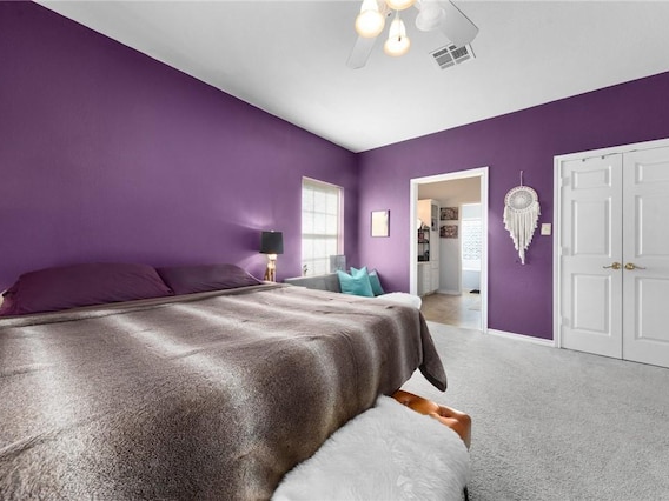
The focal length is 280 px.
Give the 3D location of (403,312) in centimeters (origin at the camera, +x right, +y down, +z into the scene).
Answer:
(43, 38, 172)

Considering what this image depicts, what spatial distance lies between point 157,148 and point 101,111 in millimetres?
435

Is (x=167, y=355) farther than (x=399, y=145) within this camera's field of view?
No

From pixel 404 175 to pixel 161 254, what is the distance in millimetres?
3444

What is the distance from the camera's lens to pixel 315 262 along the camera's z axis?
14.4ft

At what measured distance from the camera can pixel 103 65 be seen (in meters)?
2.35

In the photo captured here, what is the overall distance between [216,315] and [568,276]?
141 inches

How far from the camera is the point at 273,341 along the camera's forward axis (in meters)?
1.15

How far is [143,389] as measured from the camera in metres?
0.80

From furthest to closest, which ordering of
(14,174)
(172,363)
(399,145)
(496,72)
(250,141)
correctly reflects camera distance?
(399,145)
(250,141)
(496,72)
(14,174)
(172,363)

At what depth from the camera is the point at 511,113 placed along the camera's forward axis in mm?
3437

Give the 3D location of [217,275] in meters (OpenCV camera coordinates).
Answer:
(-1.07, 0.23, 2.66)

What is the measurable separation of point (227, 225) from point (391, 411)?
261 cm

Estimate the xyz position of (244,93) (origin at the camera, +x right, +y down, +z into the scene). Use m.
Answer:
(-0.98, -1.73, 3.16)

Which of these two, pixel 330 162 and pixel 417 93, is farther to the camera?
pixel 330 162

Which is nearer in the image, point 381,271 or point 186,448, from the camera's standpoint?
point 186,448

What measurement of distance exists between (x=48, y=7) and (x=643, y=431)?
4.92m

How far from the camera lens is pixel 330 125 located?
3922 mm

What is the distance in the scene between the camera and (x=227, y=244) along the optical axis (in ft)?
10.5

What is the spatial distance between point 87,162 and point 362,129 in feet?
10.2

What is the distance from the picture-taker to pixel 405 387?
2.31 m

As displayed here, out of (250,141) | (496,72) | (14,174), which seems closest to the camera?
(14,174)

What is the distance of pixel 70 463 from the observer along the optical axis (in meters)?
0.59
